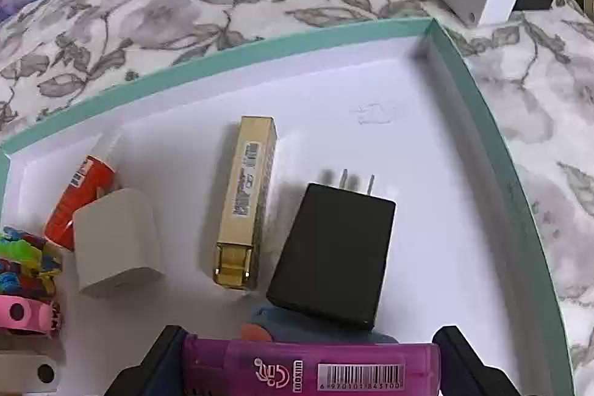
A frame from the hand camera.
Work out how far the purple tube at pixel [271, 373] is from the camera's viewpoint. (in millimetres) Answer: Roughly 100 millimetres.
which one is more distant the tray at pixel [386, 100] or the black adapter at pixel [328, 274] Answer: The tray lies farther out.
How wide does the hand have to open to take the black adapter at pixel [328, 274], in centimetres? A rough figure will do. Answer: It's about 4 centimetres across.
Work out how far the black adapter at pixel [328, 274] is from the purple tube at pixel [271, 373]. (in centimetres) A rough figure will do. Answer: roughly 5 centimetres
